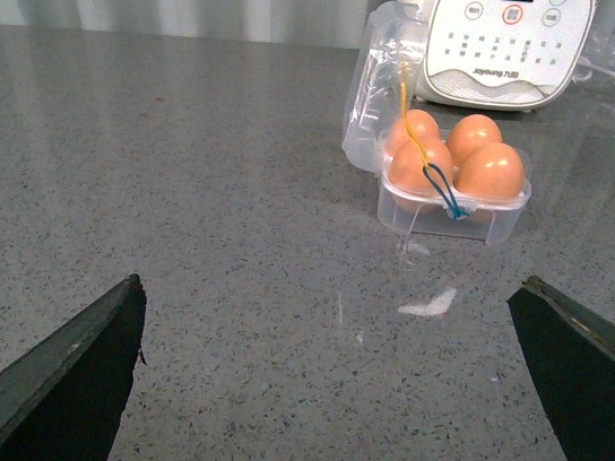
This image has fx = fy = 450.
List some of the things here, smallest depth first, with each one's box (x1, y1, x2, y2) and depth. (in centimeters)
- clear plastic container: [343, 1, 531, 244]; 28.0 cm
- orange egg: [454, 142, 525, 201]; 29.5 cm
- orange egg: [388, 137, 453, 197]; 30.3 cm
- orange egg: [384, 108, 441, 156]; 32.9 cm
- orange egg: [445, 114, 502, 167]; 33.4 cm

